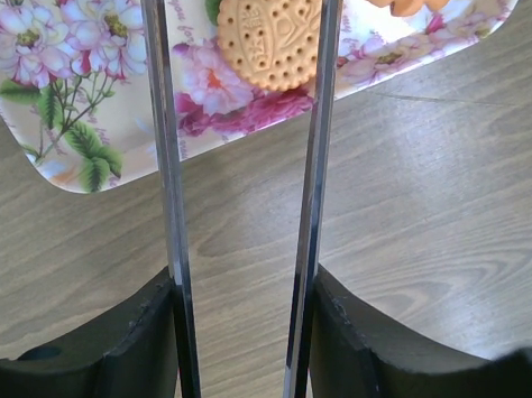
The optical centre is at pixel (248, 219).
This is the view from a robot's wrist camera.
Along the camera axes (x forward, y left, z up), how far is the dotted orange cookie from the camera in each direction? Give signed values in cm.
(17.0, -0.8, 7.8)
